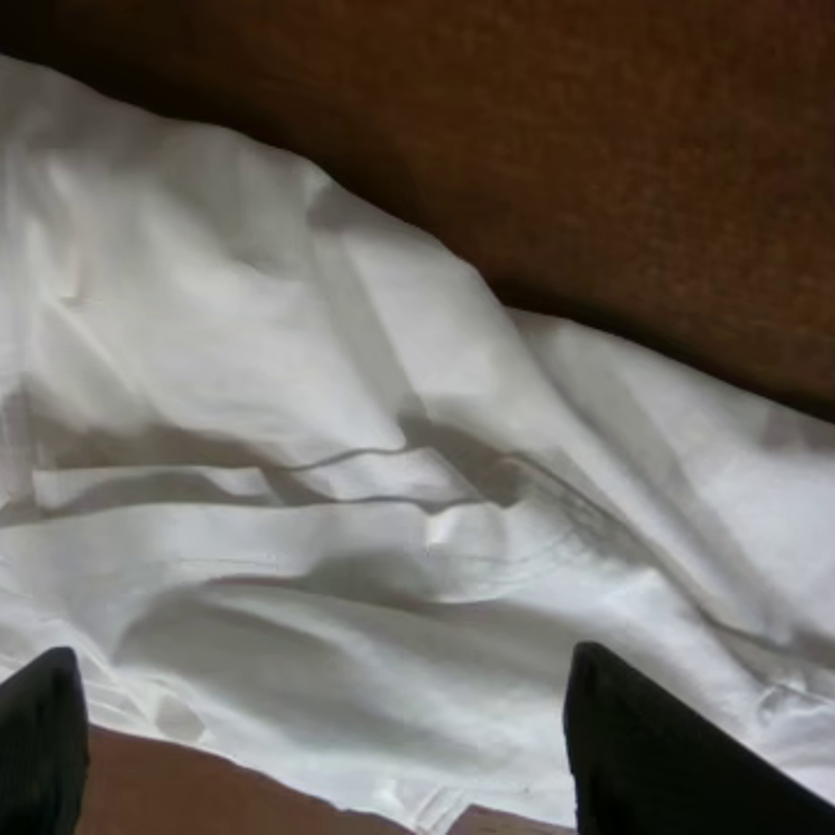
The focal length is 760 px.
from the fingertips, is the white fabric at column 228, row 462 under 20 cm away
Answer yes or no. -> yes
